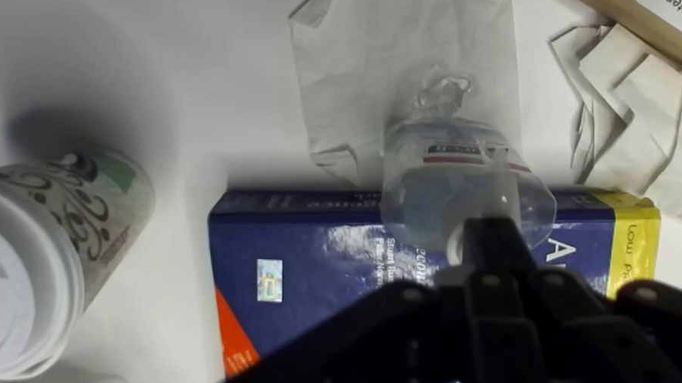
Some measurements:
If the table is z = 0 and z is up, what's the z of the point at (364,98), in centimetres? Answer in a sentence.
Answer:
Its height is 0.0 cm.
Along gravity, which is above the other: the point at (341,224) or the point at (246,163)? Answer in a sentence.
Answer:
It's the point at (341,224).
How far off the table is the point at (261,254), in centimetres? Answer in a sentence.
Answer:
It's 4.3 cm up.
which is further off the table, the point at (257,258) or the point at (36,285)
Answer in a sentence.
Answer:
It's the point at (36,285).
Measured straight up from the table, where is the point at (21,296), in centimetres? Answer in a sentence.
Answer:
It's 12.7 cm up.
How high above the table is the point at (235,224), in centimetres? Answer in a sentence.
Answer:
Its height is 4.3 cm.
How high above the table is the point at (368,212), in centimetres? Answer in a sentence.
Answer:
Its height is 3.8 cm.
